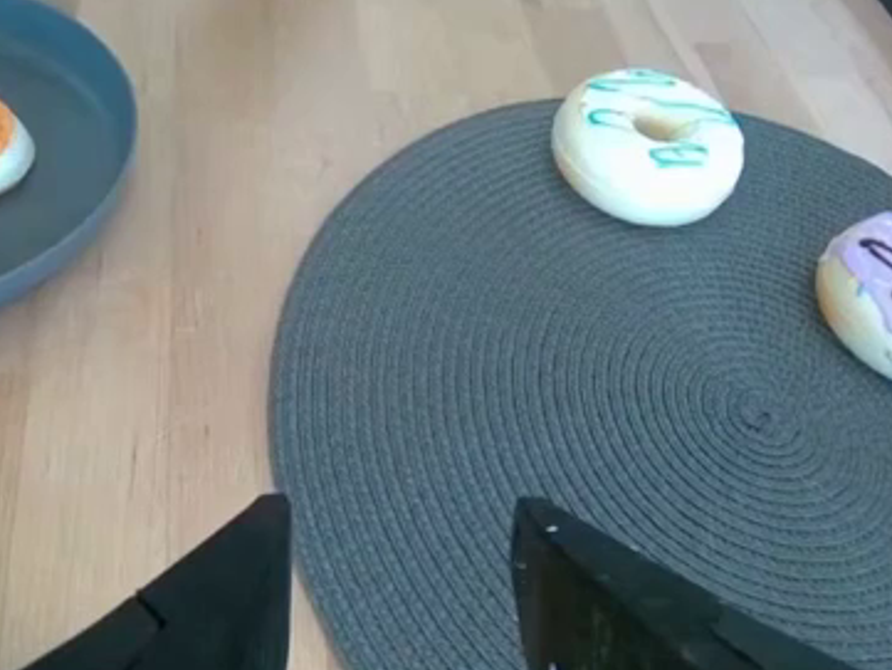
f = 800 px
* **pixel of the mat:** (x=730, y=441)
